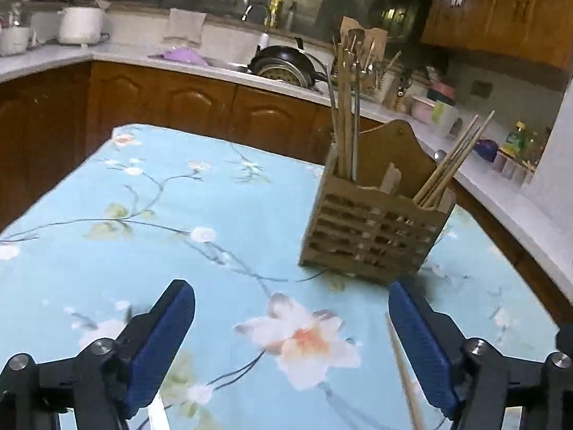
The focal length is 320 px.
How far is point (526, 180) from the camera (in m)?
0.91
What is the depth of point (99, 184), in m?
0.39
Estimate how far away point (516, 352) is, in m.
0.29
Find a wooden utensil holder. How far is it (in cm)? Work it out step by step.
Location: (371, 234)
Endpoints: (361, 277), (407, 123)
Span in the image = √((407 - 361)² + (277 - 123)²) = 161 px
True span ≈ 18.7 cm
Distance from the camera = focal length · true span / span in the image = 320 · 18.7 / 161 = 37.2 cm
